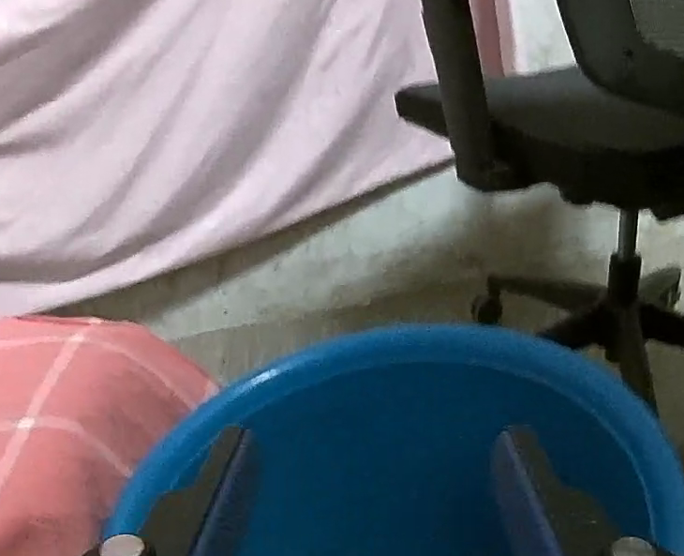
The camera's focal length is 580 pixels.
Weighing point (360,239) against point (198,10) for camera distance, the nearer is point (198,10).
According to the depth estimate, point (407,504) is 15 in from the camera.
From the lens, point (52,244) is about 40 in away.
